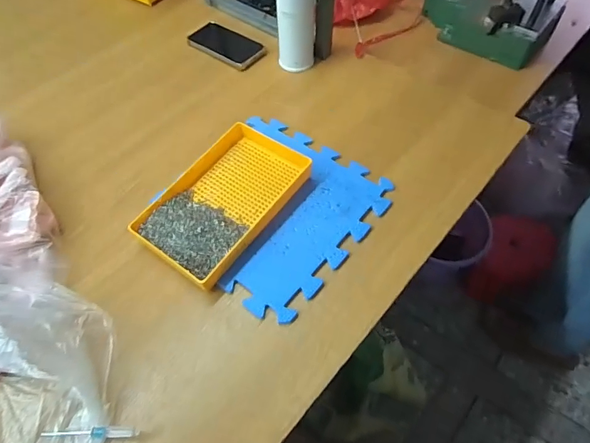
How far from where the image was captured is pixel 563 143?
148.0cm

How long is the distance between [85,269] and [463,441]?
3.626 feet

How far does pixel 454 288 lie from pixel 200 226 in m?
1.052

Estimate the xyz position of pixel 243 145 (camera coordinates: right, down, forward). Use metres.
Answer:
(-0.085, -0.123, 0.683)

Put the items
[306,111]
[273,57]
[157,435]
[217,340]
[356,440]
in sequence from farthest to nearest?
[356,440] > [273,57] > [306,111] > [217,340] > [157,435]

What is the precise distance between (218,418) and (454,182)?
470 mm

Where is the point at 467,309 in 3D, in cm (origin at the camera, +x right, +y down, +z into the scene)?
(54.2, 27.7, 137.7)

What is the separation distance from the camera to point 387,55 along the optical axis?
877 mm

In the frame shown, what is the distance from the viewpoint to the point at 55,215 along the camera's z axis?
62.7 centimetres

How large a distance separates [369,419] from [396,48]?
891 mm

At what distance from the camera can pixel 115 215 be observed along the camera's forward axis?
2.117ft

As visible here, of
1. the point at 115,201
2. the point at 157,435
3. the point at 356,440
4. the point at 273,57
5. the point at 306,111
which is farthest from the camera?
the point at 356,440

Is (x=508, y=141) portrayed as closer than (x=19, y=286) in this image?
No

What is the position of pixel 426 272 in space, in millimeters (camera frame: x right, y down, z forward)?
(419, 164, 1387)

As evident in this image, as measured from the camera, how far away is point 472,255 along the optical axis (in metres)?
1.288

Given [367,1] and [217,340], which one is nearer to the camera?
[217,340]

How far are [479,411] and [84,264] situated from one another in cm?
113.1

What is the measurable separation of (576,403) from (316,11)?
1262mm

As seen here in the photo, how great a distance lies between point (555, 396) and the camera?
49.05 inches

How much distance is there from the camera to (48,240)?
1.873 feet

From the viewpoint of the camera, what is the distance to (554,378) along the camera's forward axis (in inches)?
49.62

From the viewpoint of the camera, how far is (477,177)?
66.4 centimetres

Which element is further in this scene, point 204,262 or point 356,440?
point 356,440
